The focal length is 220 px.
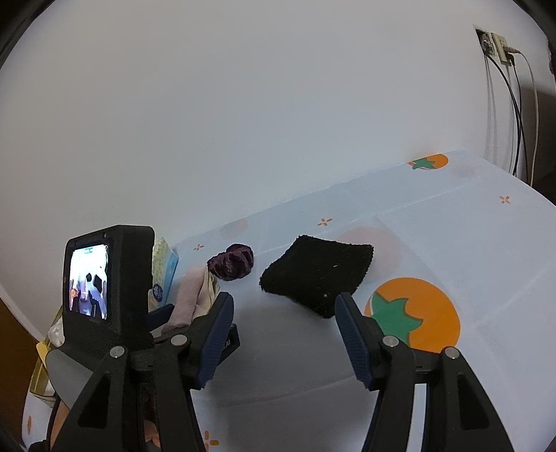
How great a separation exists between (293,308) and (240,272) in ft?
0.285

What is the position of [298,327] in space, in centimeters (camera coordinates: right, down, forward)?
(1.8, 8.9, 18.1)

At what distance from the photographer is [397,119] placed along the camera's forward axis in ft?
1.068

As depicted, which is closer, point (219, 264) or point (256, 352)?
point (256, 352)

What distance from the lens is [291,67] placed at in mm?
275

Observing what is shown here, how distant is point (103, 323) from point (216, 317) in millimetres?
77

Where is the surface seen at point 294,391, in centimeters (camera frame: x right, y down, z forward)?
(1.2, 12.1, 13.1)

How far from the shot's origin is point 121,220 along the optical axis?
373 mm

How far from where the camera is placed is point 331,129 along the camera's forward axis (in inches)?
13.14

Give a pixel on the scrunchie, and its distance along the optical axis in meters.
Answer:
(231, 262), 0.258 meters

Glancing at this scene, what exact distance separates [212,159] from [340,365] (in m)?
0.331

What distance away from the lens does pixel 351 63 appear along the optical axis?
0.895ft

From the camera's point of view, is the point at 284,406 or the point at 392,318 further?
the point at 392,318

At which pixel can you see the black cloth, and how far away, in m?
(316, 274), 0.200 m

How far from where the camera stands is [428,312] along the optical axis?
0.141m

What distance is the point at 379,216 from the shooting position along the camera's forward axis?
0.269 m

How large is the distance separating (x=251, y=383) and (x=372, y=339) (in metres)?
0.124

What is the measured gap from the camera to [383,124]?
33.1cm

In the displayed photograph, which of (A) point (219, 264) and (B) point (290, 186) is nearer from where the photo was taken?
(A) point (219, 264)
